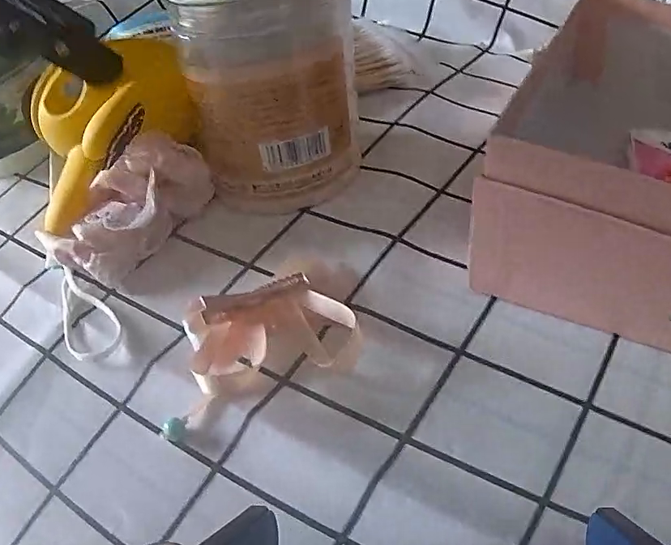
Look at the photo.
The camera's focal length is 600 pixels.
**Question:** Measure how far the surface at (580,159) and the surface at (43,249) are from each other.
A: 24.5 centimeters
B: 11.2 centimeters
C: 16.5 centimeters
**Answer:** A

**Question:** What is the depth value of the surface at (87,364)?
A: 22.9 centimeters
B: 12.5 centimeters
**Answer:** A

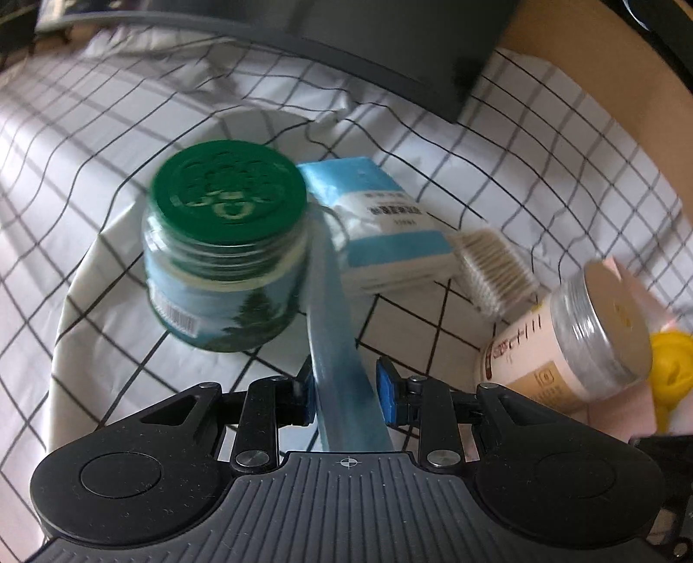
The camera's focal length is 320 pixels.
**Question:** Measure how far the surface at (495,247) and the surface at (117,273) are from each other.
A: 69.7 centimeters
B: 27.1 centimeters
C: 111.7 centimeters
D: 43.5 centimeters
**Answer:** B

**Question:** What is the depth value of the surface at (542,186)?
A: 14.2 centimeters
B: 28.4 centimeters
**Answer:** B

